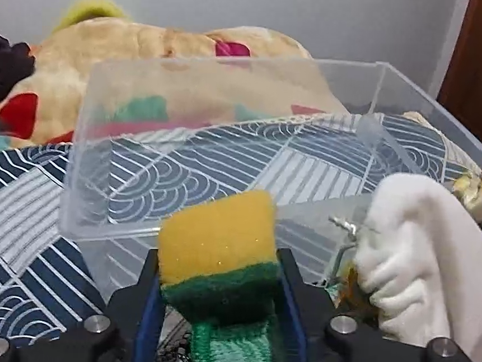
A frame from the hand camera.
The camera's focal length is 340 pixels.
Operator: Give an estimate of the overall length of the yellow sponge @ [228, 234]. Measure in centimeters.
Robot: 3.5 centimeters
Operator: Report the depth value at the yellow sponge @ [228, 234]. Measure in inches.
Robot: 3.9 inches
